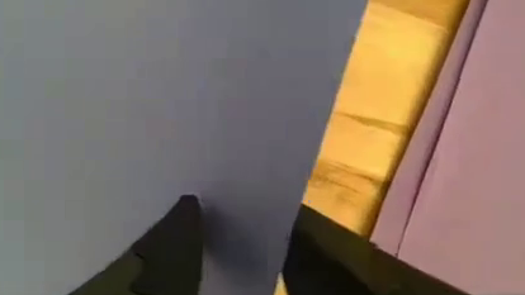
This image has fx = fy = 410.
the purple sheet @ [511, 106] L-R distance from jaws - Right: 0.099 metres
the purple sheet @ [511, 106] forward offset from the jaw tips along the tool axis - 0.047 metres
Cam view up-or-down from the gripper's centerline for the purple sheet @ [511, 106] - Up
